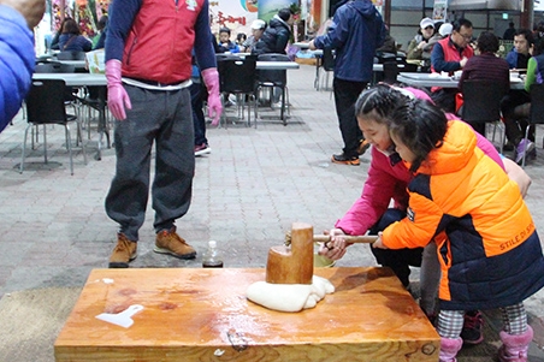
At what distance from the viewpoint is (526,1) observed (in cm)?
1463

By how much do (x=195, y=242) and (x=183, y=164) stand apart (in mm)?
781

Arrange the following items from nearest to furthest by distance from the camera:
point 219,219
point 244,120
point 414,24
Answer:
1. point 219,219
2. point 244,120
3. point 414,24

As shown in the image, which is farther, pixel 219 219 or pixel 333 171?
pixel 333 171

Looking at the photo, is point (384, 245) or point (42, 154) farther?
point (42, 154)

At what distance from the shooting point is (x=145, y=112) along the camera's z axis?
170 inches

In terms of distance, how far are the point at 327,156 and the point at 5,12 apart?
714cm

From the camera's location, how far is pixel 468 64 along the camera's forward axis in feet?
26.4

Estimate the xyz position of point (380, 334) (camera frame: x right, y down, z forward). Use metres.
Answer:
(0.40, 0.57, 2.81)

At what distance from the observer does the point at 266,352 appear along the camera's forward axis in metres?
2.71

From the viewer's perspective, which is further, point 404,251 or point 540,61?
point 540,61

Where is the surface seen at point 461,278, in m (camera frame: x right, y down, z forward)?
(0.74, 0.38, 2.96)

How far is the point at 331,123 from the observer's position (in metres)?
11.3

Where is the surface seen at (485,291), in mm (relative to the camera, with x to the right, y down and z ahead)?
(838, 434, 2949)

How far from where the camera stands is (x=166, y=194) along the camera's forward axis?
4642mm

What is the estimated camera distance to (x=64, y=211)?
235 inches

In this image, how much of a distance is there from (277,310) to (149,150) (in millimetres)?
1752

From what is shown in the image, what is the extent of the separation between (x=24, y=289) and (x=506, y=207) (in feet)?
8.60

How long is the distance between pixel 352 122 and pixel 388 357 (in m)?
5.24

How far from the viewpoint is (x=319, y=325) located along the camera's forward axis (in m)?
2.88

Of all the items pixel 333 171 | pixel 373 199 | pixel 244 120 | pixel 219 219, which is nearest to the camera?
pixel 373 199

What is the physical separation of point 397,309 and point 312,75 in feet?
62.4

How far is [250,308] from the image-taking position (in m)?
3.05
